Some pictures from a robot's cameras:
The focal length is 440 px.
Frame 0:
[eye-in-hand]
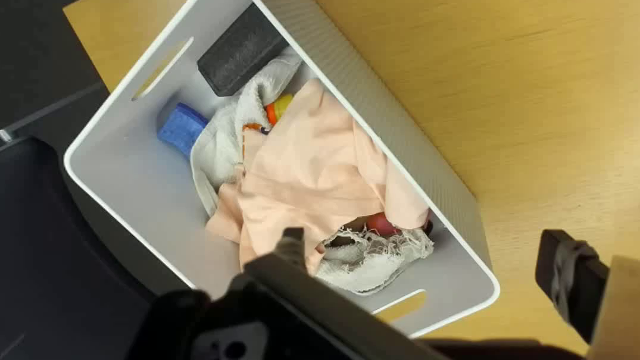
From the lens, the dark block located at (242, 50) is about 49.3 cm away.
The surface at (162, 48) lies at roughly 39.0 cm from the camera.
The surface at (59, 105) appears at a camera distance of 74.3 cm.
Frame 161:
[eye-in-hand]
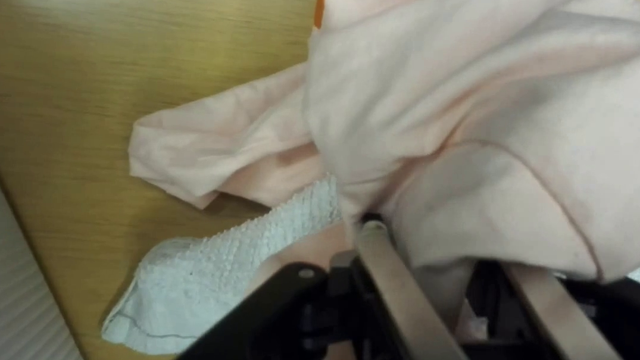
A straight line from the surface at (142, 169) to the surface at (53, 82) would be 6.3 cm long.
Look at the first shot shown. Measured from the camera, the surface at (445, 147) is 52.8 cm away.
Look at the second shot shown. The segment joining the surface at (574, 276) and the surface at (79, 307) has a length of 24.4 cm.
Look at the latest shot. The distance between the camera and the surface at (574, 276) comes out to 10.0 cm.
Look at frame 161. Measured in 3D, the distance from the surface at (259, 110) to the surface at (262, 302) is 14.0 cm.
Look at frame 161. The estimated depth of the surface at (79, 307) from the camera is 24.5 cm.
